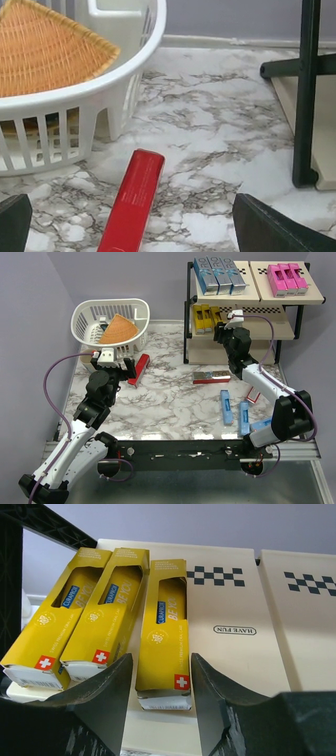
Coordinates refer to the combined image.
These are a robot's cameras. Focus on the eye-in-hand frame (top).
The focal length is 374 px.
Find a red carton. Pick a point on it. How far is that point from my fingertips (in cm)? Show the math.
Where the fingertips would meet: at (128, 202), depth ≈ 14.9 cm
Red carton: at (123, 246), depth ≈ 38.3 cm
Ahead = object depth − fingertip depth = 38.3 − 14.9 = 23.4 cm
Right of the fingertips ≈ -1.5 cm
Down from the fingertips ≈ 7.5 cm
Straight-line distance = √(ahead² + right² + down²) = √(23.4² + (-1.5)² + 7.5²) = 24.6 cm
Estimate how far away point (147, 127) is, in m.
0.543
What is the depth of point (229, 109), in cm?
58.2
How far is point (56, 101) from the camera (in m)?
0.343
